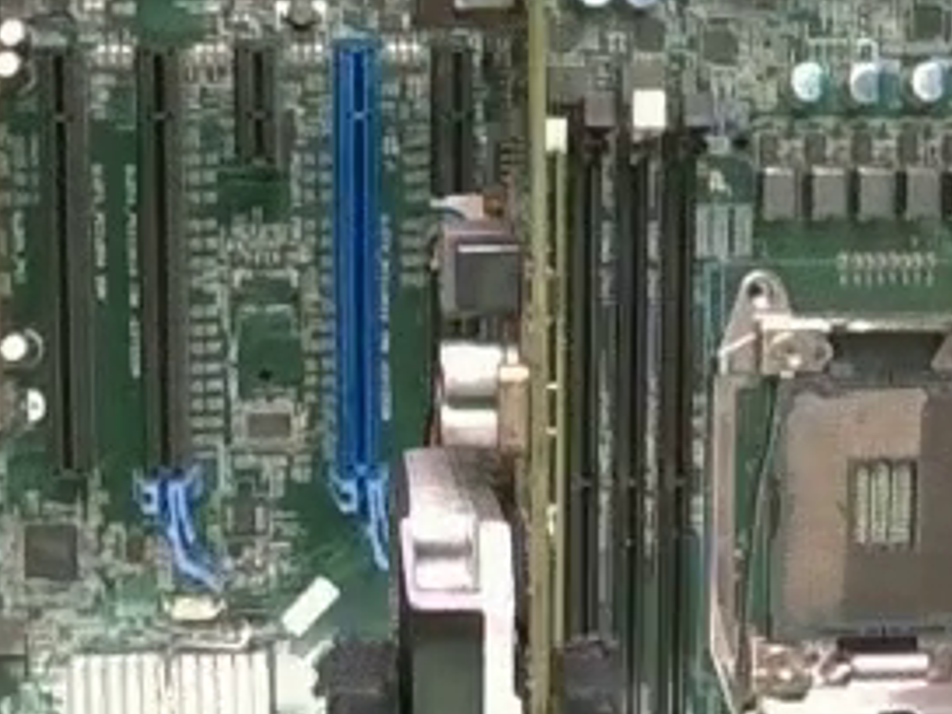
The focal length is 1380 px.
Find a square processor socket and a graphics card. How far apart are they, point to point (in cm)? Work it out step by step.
Square processor socket: at (869, 491), depth ≈ 30.5 cm
Graphics card: at (460, 617), depth ≈ 13.6 cm
Offset across the image ≈ 10.1 cm
Depth offset = 30.5 - 13.6 = 16.9 cm
Straight-line distance = √(offset across the image² + depth offset²) = √(10.1² + 16.9²) = 19.7 cm
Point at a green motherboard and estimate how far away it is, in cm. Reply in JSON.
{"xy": [236, 355], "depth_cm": 29.6}
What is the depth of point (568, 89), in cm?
29.2
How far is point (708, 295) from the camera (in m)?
0.30
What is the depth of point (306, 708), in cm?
30.0
